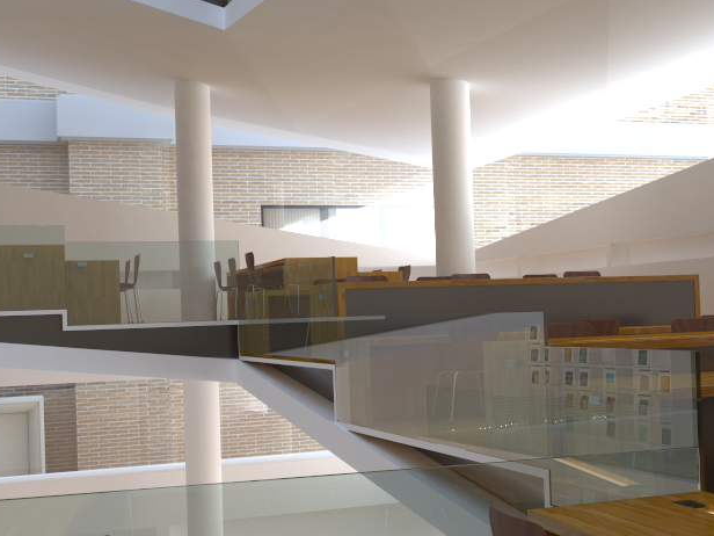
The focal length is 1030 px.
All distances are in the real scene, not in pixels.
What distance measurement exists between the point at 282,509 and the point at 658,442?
1.63m

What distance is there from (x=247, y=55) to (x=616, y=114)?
409cm

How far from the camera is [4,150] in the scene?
45.6 feet

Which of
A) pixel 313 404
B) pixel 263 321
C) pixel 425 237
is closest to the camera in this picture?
pixel 313 404

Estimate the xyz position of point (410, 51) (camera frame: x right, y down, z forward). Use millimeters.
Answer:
(530, -2117, 10119)

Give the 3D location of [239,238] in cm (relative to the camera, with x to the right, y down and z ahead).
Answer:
(-165, -41, 1456)

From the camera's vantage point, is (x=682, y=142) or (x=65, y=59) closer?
(x=682, y=142)

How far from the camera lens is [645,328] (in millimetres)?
7850

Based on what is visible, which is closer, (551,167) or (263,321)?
(263,321)

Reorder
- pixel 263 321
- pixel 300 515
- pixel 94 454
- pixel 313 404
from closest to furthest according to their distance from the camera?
pixel 300 515, pixel 313 404, pixel 263 321, pixel 94 454

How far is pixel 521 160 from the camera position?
13.6 metres

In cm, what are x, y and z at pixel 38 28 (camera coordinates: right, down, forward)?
(-349, -263, 1150)

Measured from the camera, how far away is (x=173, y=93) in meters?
13.5

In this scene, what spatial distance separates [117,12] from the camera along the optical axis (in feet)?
33.8

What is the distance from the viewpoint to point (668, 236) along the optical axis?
1037 cm

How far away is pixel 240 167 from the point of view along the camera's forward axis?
14861mm

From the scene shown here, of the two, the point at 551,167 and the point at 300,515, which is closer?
the point at 300,515

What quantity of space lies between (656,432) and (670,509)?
642 mm

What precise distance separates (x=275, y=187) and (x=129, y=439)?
410 cm

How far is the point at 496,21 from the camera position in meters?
8.90

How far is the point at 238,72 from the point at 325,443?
18.1 ft

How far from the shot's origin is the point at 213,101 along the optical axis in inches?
537

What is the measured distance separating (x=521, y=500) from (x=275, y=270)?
17.5 feet
